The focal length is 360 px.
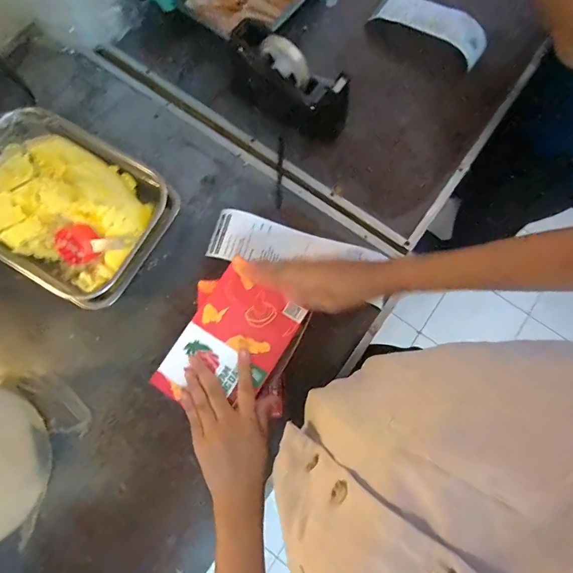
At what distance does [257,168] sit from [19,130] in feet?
1.145

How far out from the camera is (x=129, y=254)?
50.7cm

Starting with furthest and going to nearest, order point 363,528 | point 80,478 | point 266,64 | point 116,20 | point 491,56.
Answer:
point 491,56
point 116,20
point 266,64
point 80,478
point 363,528

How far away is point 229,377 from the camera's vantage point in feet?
1.325

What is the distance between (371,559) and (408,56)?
73.3 cm

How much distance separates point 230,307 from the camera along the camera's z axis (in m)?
0.418

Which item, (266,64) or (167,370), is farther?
(266,64)

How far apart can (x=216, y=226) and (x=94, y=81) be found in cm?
35.0

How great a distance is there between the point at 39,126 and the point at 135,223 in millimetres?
210

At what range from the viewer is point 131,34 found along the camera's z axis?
2.081ft

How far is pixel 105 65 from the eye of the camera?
24.34 inches

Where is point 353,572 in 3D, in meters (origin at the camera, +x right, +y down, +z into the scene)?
(0.033, 0.138, 0.174)

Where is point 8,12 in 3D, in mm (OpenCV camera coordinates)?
(-513, -506, 664)

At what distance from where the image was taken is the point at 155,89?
609 mm

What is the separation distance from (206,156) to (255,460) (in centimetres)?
45.4

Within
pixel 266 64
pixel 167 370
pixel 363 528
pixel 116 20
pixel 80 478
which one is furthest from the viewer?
pixel 116 20

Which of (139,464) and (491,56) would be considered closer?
(139,464)

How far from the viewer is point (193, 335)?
1.350ft

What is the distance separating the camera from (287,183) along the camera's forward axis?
1.885 ft

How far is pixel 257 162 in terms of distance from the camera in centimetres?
58.0

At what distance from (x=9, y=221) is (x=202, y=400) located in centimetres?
38.3

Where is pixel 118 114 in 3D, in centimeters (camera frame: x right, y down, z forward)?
(-28.3, -29.0, 60.7)
